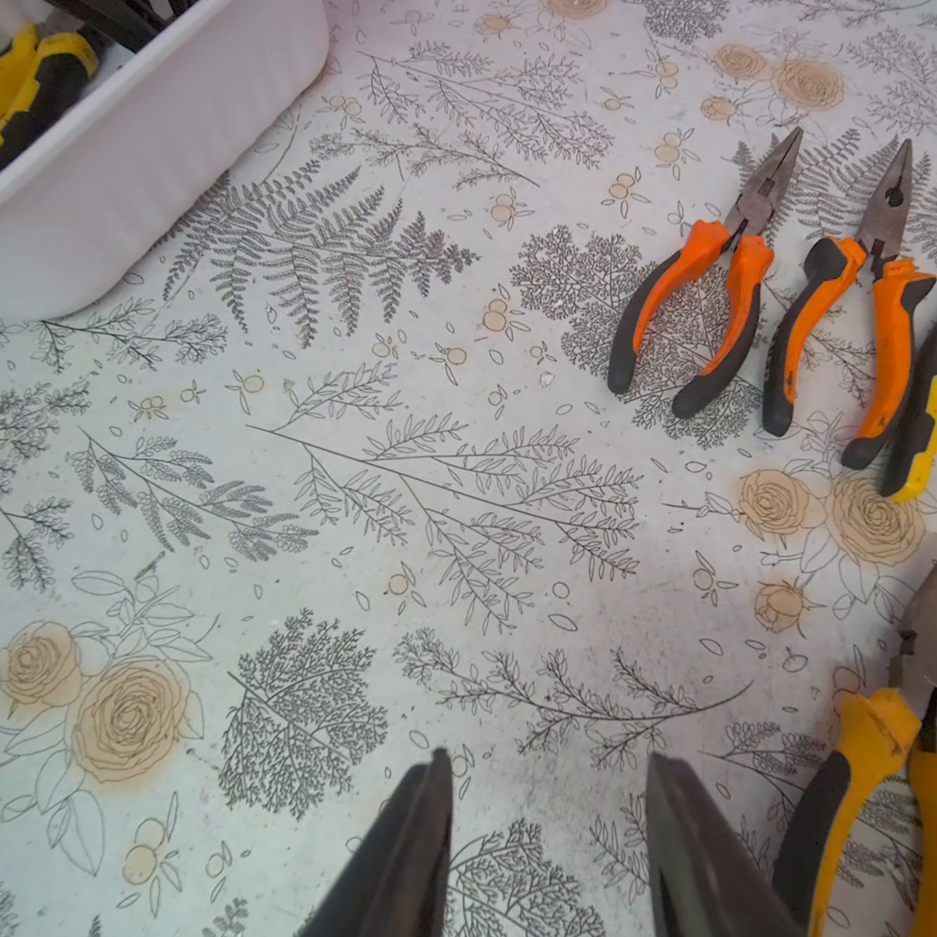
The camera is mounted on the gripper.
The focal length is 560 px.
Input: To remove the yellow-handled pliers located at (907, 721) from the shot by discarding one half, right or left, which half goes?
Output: right
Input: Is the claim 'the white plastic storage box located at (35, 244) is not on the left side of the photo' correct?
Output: no
